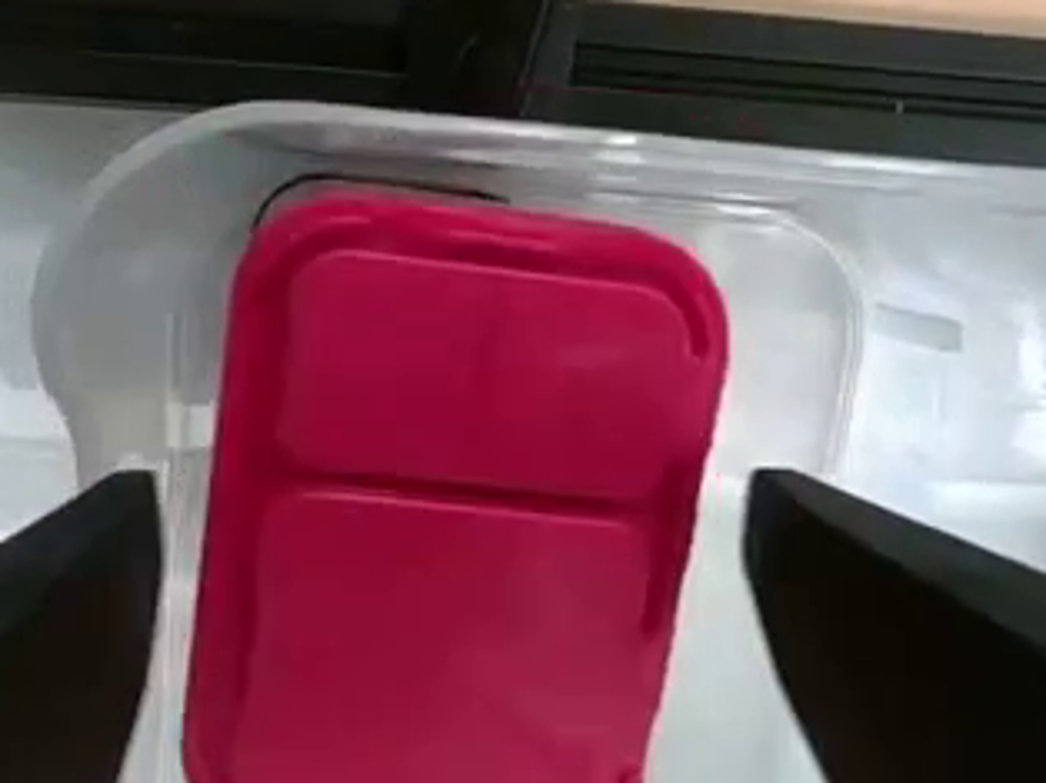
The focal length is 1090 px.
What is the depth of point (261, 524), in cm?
10.3
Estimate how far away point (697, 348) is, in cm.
10.4
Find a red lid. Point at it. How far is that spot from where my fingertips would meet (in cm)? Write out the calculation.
Where the fingertips would meet: pixel (468, 516), depth ≈ 10.9 cm
Red lid: pixel (471, 344), depth ≈ 10.2 cm
Ahead = object depth − fingertip depth = 10.2 − 10.9 = -0.7 cm
Right of the fingertips ≈ 0.0 cm
Down from the fingertips ≈ -1.7 cm
Straight-line distance = √(ahead² + right² + down²) = √((-0.7)² + 0.0² + (-1.7)²) = 1.8 cm
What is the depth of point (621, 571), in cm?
10.6
